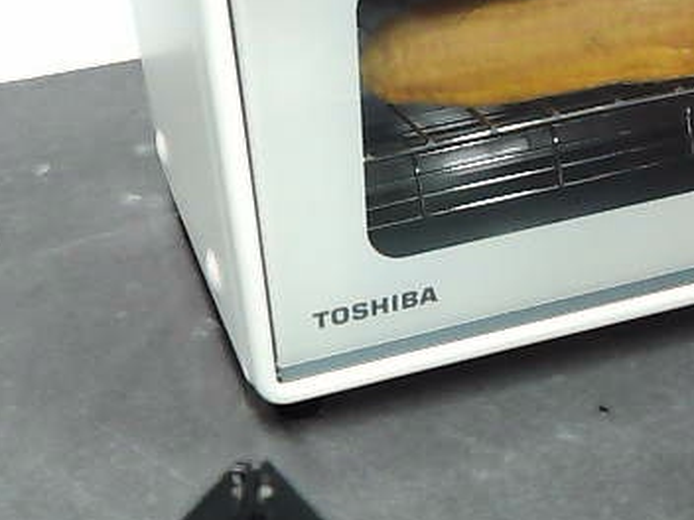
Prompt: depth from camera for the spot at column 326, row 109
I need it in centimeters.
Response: About 24.4 cm.

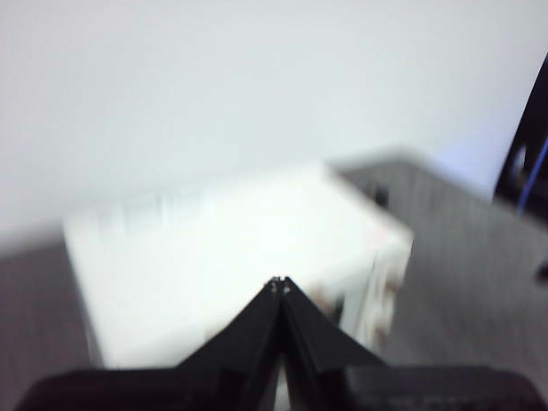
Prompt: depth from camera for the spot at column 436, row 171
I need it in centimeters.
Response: About 111.7 cm.

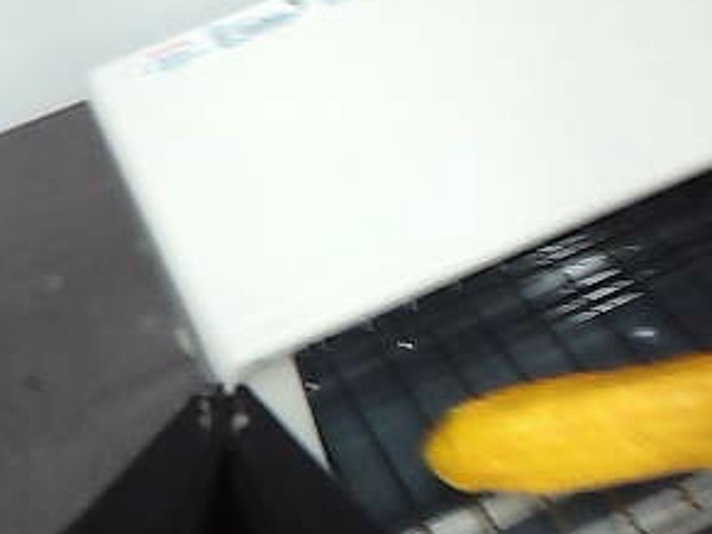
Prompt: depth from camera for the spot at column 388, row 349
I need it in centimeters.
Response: About 57.1 cm.

